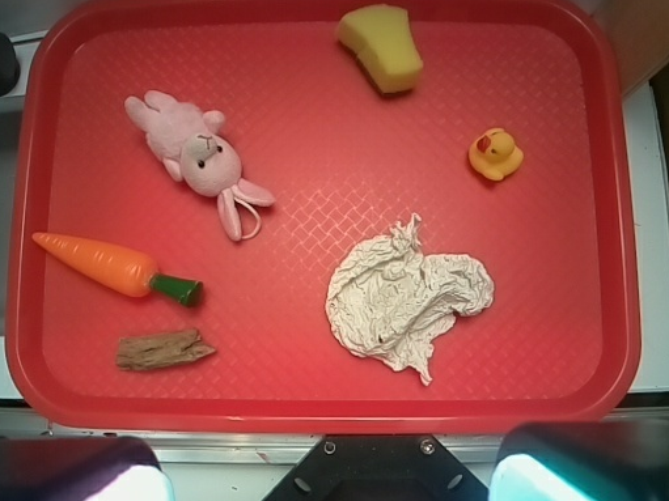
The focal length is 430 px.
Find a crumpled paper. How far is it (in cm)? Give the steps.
Pixel: (402, 300)
Opposite edges: (358, 356), (439, 253)
Apparent size = √((439 - 358)² + (356 - 253)²) = 131 px
True size ≈ 8.3 cm
Distance from the camera = focal length · true size / apparent size = 430 · 8.3 / 131 = 27.2 cm
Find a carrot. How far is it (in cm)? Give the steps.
Pixel: (113, 266)
Opposite edges: (109, 287), (124, 247)
Apparent size = √((124 - 109)² + (287 - 247)²) = 43 px
True size ≈ 2.8 cm
Distance from the camera = focal length · true size / apparent size = 430 · 2.8 / 43 = 28.0 cm
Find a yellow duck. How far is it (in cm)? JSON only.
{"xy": [496, 155], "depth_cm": 27.2}
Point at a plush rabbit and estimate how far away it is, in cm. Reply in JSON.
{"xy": [195, 155], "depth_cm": 26.6}
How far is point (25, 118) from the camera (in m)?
0.30
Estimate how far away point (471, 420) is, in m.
0.27
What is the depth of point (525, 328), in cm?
28.0
